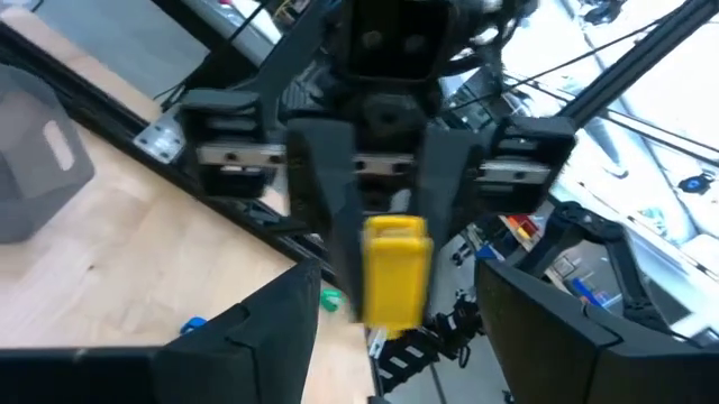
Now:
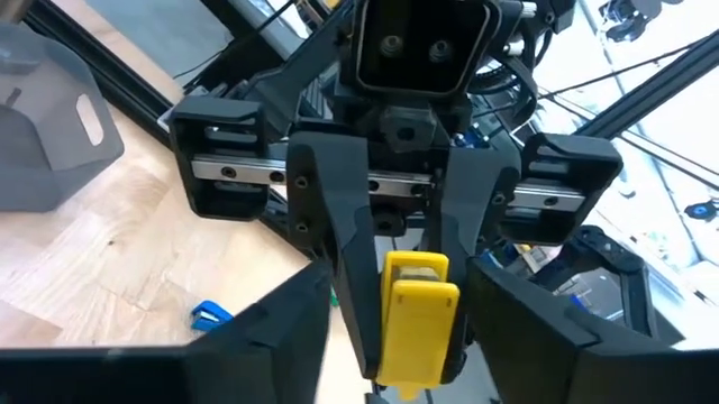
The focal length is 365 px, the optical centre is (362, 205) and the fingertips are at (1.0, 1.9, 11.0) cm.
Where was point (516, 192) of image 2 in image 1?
[487, 168]
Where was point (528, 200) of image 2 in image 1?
[499, 175]
